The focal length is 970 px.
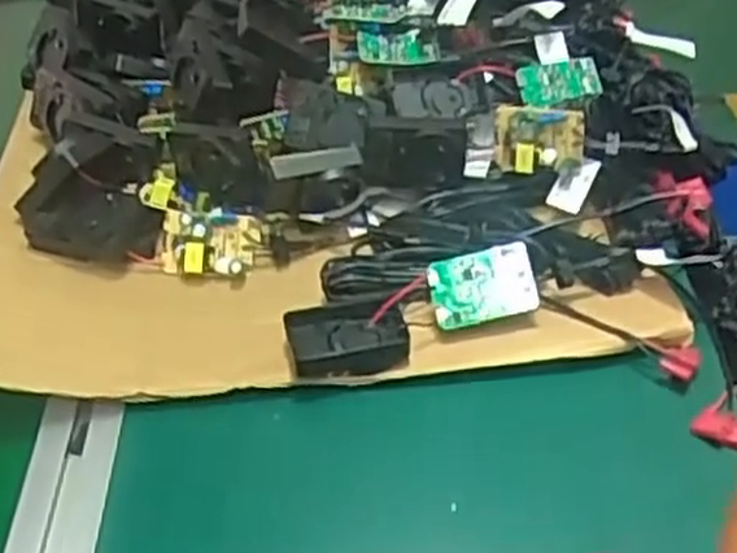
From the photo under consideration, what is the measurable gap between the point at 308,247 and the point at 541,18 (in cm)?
21.1

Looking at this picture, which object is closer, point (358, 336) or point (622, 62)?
point (358, 336)

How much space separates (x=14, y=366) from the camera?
0.47m

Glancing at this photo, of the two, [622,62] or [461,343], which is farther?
[622,62]

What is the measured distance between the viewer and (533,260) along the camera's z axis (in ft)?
1.68

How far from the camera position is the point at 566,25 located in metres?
0.62

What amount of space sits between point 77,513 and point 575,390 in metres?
0.24

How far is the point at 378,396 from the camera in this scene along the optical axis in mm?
483

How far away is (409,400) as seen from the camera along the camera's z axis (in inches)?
18.97

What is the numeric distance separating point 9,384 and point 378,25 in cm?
31.3

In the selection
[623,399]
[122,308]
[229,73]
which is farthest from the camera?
[229,73]

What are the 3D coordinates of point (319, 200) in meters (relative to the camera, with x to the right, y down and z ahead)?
(-0.028, -0.044, 0.560)

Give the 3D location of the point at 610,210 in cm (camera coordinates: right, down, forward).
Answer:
(13.4, -3.6, 53.6)

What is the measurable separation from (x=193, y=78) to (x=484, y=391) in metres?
0.26

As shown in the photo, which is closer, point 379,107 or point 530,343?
point 530,343

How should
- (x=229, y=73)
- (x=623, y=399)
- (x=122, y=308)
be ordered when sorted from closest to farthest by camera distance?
(x=623, y=399), (x=122, y=308), (x=229, y=73)

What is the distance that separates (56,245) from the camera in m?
0.55

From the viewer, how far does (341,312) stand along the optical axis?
0.51m

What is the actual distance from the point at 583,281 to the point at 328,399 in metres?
0.15

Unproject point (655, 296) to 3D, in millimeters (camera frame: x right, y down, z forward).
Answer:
(153, 11, 513)

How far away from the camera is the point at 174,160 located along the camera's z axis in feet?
1.91

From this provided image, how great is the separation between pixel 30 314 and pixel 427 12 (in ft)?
1.10

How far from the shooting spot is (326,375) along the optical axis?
482mm
